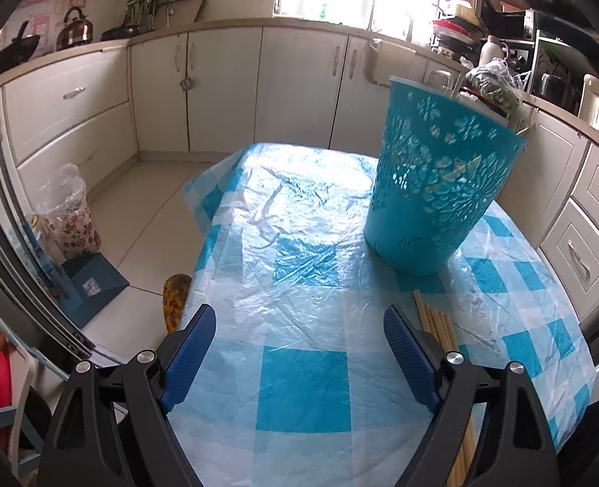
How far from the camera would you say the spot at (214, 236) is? That's 0.219m.
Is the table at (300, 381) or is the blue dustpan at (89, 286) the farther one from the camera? It's the blue dustpan.
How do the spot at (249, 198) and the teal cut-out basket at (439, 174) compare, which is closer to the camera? Looks like the teal cut-out basket at (439, 174).
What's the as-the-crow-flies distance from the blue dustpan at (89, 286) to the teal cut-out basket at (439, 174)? It's about 0.934m.
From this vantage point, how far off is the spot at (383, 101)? 0.950m, roughly.
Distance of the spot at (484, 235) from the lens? Approximately 0.294m.
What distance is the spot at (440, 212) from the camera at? The camera is 0.168m from the spot at (440, 212).
